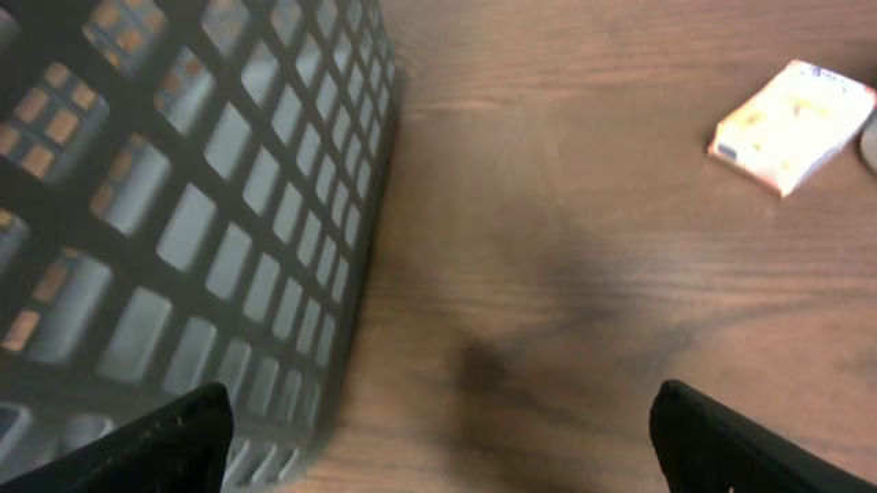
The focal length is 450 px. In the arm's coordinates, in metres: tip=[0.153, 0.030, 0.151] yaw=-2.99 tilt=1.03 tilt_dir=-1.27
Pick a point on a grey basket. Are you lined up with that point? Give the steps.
Grey basket: at (199, 123)
Spot straight below the gripper: (514, 472)
Gap right in the image ~ -0.071 m
Gap up in the image ~ 0.082 m
Image right, in the arm's axes = (cos(yaw), sin(yaw)) = (cos(-2.99), sin(-2.99)) = (-0.989, -0.151)
Image up, in the arm's axes = (-sin(yaw), cos(yaw)) = (0.151, -0.989)
Move = gap right * image right + gap up * image up = -0.071 * (-0.989, -0.151) + 0.082 * (0.151, -0.989) = (0.083, -0.070) m
Goal = tip + move = (0.153, 0.030) + (0.083, -0.070) = (0.236, -0.040) m
Length of the move = sqrt(0.083**2 + (-0.070)**2) = 0.109 m
Lined up (within 0.02 m)? 0.109 >= 0.02, so no
